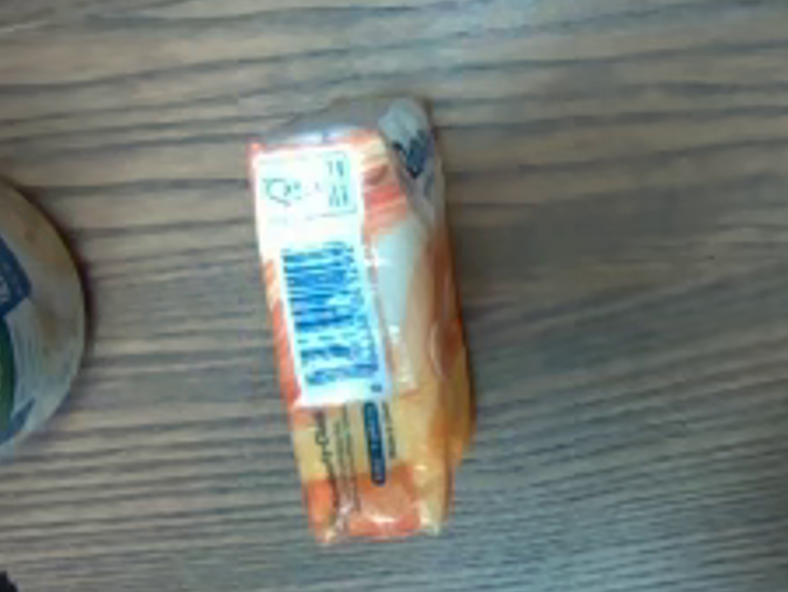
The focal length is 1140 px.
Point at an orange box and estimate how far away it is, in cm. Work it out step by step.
Pixel: (351, 225)
Opposite edges: (337, 111), (395, 538)
Apparent span = √((395 - 337)² + (538 - 111)²) = 431 px
Real span ≈ 7.5 cm
Depth = focal length · real span / apparent span = 1140 · 7.5 / 431 = 19.8 cm
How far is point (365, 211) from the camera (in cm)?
19.1
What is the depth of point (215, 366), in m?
0.25
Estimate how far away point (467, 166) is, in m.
0.24
